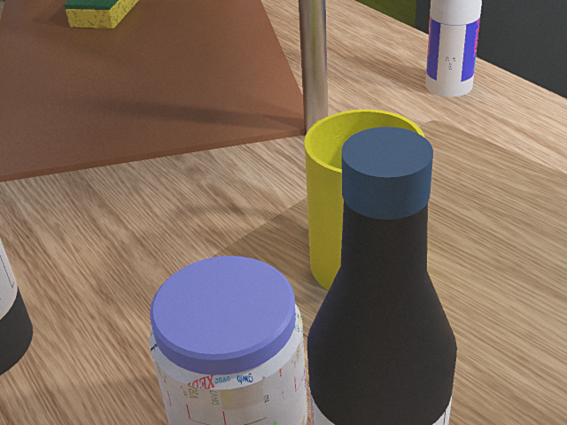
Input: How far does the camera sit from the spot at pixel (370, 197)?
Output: 24.8 cm
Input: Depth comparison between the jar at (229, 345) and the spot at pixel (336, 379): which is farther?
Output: The jar at (229, 345)
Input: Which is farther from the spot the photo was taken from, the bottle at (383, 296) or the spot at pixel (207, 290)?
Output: The spot at pixel (207, 290)
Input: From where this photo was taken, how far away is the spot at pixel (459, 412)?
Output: 44.6 cm
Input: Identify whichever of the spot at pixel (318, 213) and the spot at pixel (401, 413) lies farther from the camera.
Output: The spot at pixel (318, 213)
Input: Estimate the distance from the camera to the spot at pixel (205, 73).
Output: 78.5 cm
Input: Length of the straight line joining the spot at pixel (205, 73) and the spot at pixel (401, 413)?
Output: 55.5 cm
